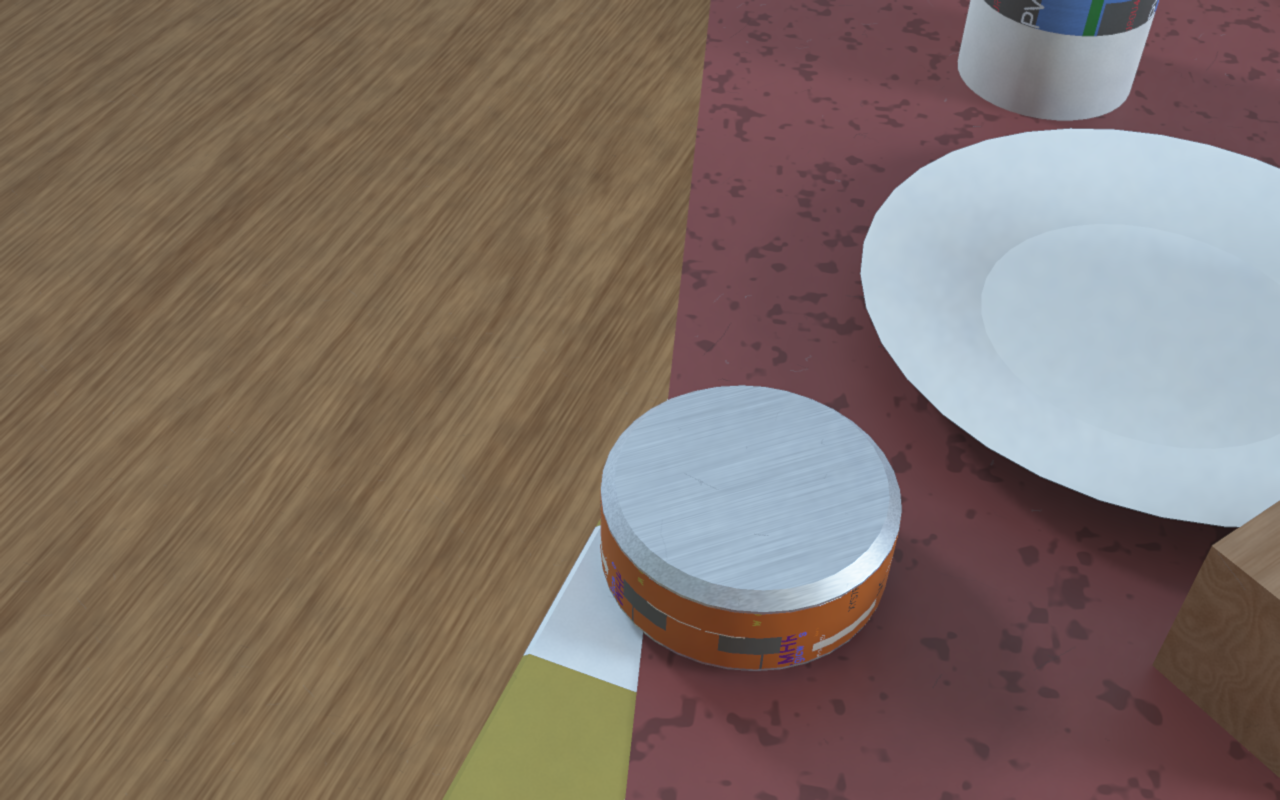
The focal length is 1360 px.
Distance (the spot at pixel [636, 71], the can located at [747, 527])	192.0 cm
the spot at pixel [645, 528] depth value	36.9 cm
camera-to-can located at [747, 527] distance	37.0 cm
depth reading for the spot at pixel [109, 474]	155.9 cm
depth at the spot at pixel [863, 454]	39.1 cm
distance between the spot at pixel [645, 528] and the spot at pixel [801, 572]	4.4 cm
